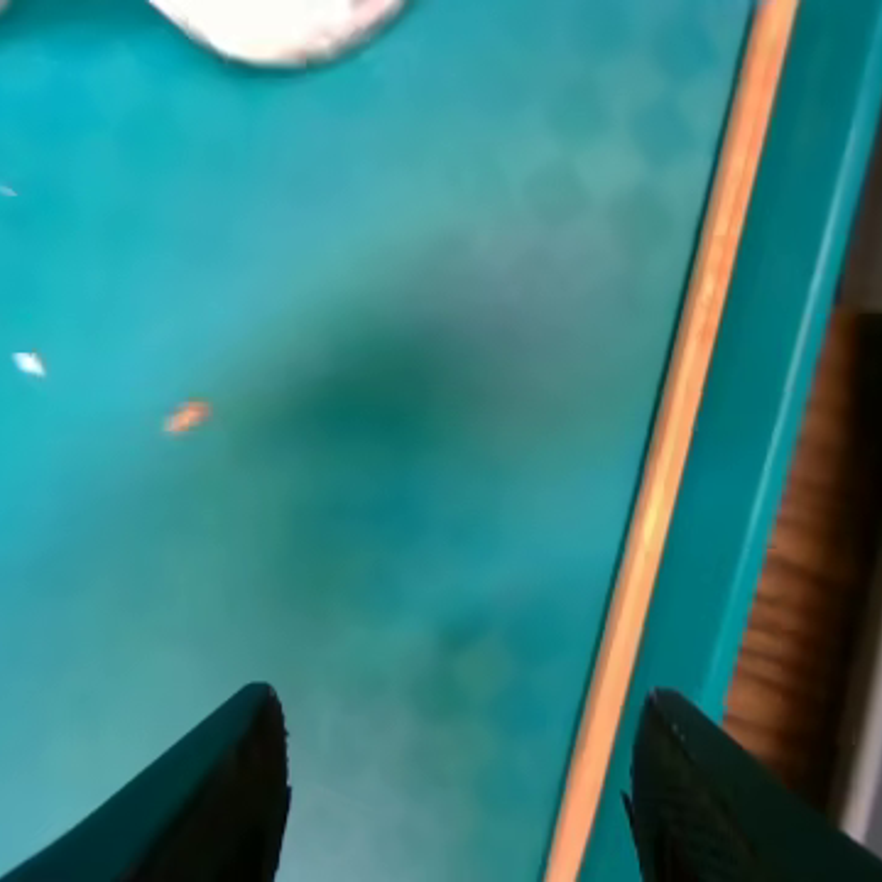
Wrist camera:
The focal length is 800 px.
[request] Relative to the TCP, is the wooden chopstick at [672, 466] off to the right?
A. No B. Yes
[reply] B
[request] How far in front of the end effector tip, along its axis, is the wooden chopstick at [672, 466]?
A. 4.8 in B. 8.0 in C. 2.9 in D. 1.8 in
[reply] C
